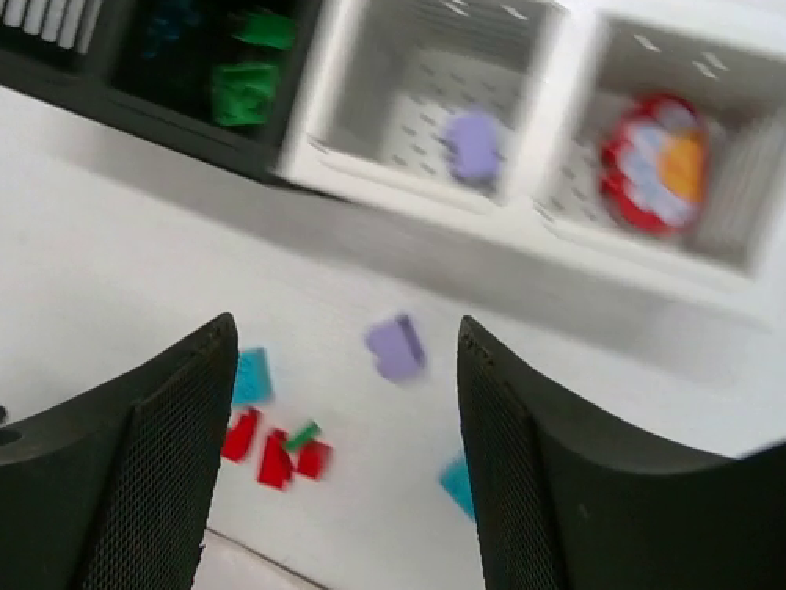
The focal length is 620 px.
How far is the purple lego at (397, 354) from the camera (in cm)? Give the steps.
Physical size ≈ 3.3 cm
Edge pixels: (384, 322), (407, 376)
Apparent size = √((407 − 384)² + (376 − 322)²) = 59 px
Depth = focal length × physical size / apparent size = 620 × 3.3 / 59 = 34.7 cm
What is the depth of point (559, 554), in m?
0.07
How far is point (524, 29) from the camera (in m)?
0.26
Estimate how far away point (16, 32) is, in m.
0.32
